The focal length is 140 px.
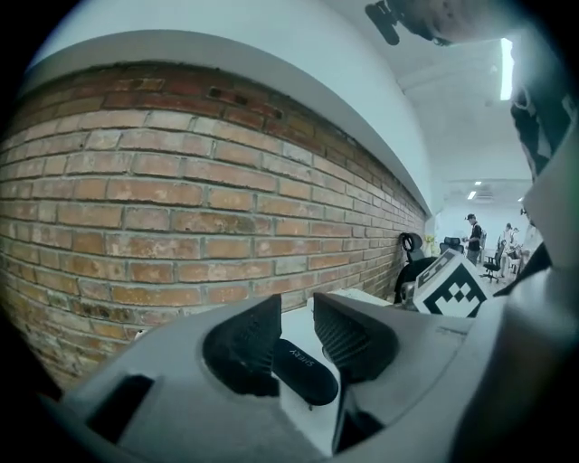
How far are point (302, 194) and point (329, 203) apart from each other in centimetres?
12.3

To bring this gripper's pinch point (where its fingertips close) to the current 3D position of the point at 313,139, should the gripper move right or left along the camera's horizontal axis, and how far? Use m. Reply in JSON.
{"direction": "right", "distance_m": 0.063}

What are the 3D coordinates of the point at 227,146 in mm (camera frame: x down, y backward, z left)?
(-204, -288, 161)

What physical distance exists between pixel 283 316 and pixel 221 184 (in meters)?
0.412

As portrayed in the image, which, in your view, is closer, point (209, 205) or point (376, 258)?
point (209, 205)

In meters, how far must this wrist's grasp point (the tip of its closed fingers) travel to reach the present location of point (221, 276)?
0.272

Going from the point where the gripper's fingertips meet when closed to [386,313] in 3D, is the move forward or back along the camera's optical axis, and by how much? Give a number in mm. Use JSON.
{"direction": "back", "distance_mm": 58}

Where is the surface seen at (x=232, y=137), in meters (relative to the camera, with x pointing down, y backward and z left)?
(-0.235, -0.291, 0.152)

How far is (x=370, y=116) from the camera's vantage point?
38.8 centimetres

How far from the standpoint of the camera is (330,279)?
20.17 inches

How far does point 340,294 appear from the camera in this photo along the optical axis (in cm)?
47.1

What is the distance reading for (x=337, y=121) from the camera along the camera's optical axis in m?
0.411

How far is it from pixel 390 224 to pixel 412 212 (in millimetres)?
791

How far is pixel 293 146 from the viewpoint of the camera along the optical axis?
15.15 inches

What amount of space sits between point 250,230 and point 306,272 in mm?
234

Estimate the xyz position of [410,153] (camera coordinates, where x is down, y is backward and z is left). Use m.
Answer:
(-0.548, -0.723, -0.839)

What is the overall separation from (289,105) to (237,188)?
0.342m

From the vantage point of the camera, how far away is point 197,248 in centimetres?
27.2

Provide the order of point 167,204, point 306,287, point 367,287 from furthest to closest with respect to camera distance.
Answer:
point 367,287 → point 306,287 → point 167,204

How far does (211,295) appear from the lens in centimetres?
28.9

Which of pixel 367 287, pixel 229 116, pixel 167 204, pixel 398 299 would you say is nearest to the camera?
pixel 167 204

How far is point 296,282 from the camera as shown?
42.3 cm

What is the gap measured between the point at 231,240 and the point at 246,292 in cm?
14.6

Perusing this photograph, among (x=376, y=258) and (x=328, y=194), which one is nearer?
(x=328, y=194)

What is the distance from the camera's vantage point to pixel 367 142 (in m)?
0.497

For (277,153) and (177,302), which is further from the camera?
(277,153)

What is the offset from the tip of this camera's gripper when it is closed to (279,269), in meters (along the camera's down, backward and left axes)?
(0.065, -0.278, 0.049)
